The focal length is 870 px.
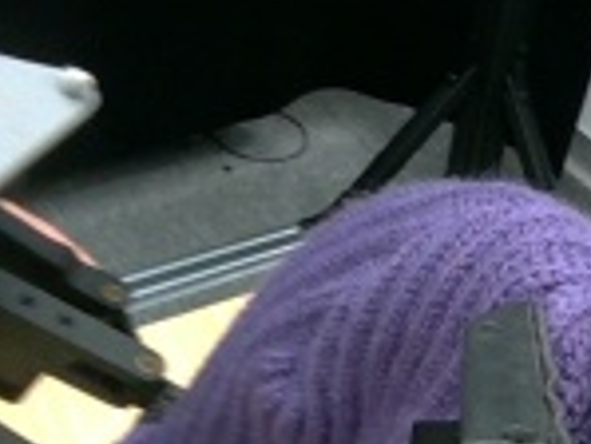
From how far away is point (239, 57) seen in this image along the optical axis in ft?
5.97

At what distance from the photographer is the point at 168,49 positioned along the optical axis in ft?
5.69

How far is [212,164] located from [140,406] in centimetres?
163.9

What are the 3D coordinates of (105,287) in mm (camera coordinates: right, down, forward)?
(-51, 19, 257)

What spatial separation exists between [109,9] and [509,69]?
2.279ft

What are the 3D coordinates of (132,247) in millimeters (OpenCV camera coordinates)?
(-281, 51, 1664)

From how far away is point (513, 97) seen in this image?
4.922ft

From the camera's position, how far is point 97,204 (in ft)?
5.78

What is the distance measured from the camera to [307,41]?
1.87m

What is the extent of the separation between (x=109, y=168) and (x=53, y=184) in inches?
4.24

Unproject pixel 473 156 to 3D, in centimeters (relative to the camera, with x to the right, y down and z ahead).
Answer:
(34.2, -12.7, 164.8)

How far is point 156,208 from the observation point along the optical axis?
1760 millimetres

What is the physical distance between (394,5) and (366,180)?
1.549 ft

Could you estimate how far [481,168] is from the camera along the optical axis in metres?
1.67

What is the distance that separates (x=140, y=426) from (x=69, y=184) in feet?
5.29

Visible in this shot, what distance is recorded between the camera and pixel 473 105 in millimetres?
1587

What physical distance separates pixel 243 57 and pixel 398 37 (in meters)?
0.36

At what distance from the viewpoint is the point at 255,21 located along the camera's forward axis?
1.79 m
